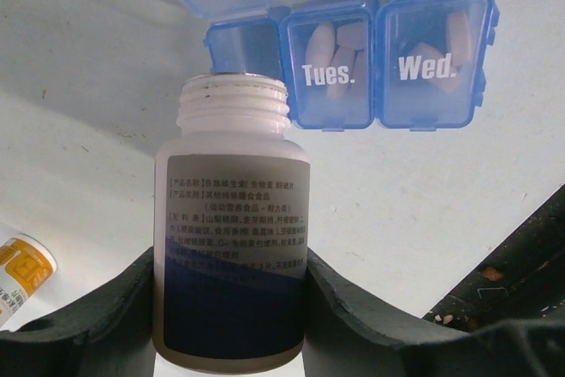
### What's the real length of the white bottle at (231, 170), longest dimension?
8.3 cm

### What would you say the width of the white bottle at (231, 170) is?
4.5 cm

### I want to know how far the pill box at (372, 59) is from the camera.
11.2 cm

